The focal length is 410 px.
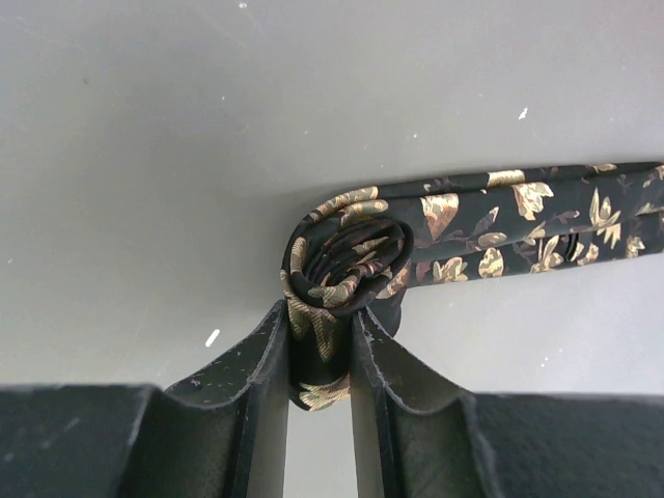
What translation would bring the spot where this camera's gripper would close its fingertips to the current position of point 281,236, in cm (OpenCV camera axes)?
(-1.7, -2.7, 2.0)

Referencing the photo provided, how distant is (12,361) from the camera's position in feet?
0.45

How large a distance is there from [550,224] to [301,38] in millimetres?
156

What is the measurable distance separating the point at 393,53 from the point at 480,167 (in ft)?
0.25

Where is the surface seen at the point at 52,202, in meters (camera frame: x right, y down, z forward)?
(-0.089, -0.016, 0.128)

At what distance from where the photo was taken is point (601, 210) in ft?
0.75

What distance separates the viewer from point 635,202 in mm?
242

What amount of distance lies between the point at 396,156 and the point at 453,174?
0.115 feet

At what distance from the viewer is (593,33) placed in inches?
8.65

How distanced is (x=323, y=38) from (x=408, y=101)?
0.154ft

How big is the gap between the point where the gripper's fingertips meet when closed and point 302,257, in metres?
0.02

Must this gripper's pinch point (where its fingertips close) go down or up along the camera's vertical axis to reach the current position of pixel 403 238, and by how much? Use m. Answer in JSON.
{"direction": "up", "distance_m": 0.025}

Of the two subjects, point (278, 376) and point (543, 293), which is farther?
point (543, 293)

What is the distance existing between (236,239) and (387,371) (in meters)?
0.10

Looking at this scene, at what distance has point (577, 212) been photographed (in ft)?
0.72

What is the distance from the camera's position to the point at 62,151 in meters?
0.13

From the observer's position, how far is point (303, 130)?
16.0 centimetres

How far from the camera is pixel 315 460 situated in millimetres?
220

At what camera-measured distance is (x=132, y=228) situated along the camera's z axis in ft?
0.47

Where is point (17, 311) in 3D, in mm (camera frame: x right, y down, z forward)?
(-104, 20, 133)

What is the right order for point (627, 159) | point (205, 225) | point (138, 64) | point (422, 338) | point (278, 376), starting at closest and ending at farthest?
1. point (278, 376)
2. point (138, 64)
3. point (205, 225)
4. point (422, 338)
5. point (627, 159)

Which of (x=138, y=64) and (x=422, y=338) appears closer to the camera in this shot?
(x=138, y=64)

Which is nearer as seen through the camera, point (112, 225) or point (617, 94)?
point (112, 225)

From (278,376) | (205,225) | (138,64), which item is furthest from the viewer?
(205,225)

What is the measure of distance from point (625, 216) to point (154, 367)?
26.9cm

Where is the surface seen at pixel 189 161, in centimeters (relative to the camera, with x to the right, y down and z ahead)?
(-5.0, -3.2, 14.3)

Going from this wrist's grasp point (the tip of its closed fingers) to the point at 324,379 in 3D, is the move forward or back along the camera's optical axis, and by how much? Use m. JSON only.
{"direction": "back", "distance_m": 0.024}
